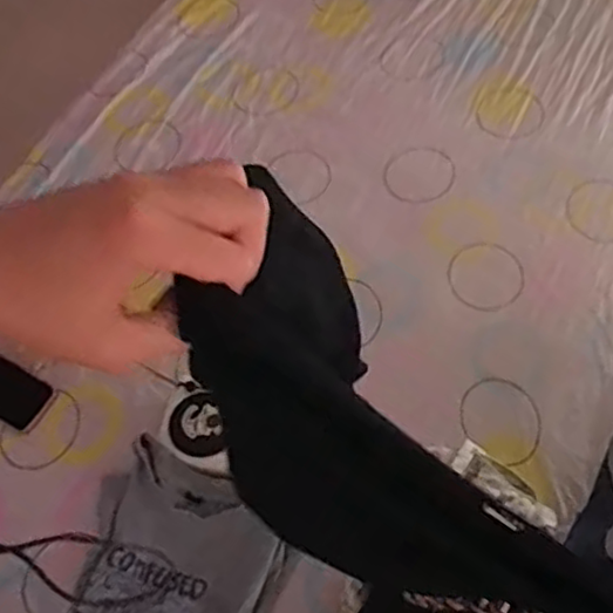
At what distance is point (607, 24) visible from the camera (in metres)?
1.355

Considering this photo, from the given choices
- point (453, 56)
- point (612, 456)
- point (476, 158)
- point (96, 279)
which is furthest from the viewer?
point (453, 56)

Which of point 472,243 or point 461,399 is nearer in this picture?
point 461,399

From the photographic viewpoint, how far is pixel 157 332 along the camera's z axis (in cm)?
29.6

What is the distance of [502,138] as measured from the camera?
1229 mm

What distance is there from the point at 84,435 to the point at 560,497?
614mm

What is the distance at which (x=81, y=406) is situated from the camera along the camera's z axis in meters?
1.046

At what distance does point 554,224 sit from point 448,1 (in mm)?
511

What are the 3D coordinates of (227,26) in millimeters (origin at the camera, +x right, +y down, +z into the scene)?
(-141, -503, 1359)

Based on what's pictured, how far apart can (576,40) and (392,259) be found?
59.0cm

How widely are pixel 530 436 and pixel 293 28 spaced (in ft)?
2.683

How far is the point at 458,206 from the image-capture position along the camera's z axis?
45.46 inches

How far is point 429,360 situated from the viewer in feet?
3.405

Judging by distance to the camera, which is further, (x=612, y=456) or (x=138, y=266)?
(x=612, y=456)

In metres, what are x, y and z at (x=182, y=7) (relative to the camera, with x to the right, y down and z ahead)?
(-0.225, -0.543, 1.376)

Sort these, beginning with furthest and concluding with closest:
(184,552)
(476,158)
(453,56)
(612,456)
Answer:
(453,56) > (476,158) > (184,552) > (612,456)

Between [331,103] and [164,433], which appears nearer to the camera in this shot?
[164,433]

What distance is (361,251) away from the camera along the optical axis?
110.3cm

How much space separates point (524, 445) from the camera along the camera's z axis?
97.4 cm

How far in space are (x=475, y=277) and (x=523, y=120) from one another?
331mm

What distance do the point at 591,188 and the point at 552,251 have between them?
12.4cm

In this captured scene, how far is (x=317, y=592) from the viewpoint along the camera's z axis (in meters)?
0.904

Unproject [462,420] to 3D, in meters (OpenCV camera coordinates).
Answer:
(0.203, 0.147, 0.994)
